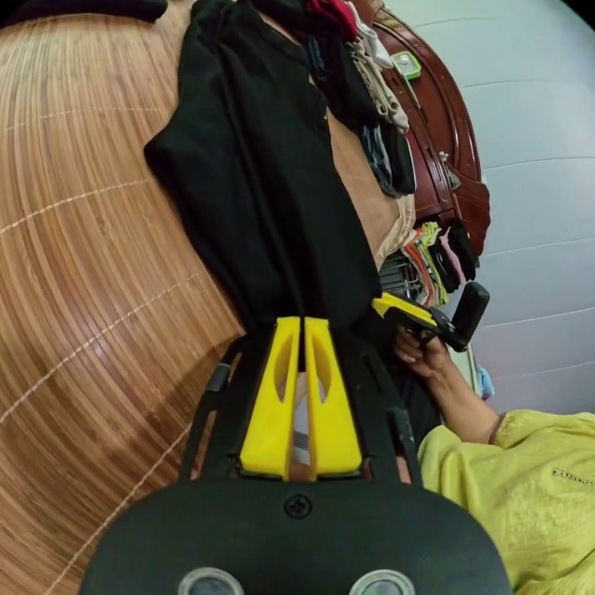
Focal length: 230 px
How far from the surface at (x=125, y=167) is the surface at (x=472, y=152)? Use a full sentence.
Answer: The real-world distance between the surface at (x=472, y=152) and the surface at (x=125, y=167) is approximately 168.2 centimeters.
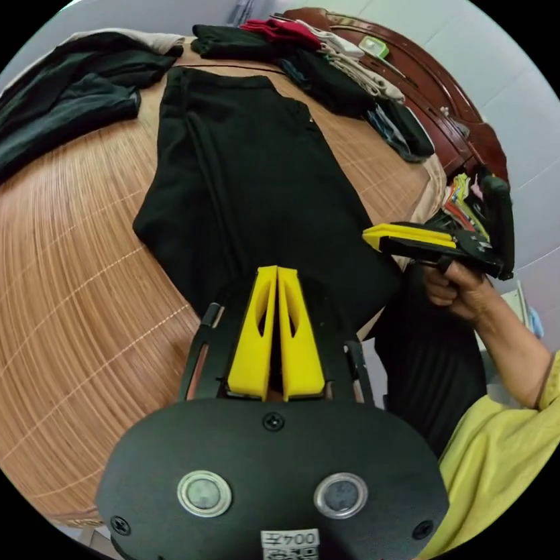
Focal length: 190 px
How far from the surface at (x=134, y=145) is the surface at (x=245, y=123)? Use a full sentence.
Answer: The real-world distance between the surface at (x=245, y=123) and the surface at (x=134, y=145) is approximately 16.3 centimeters.
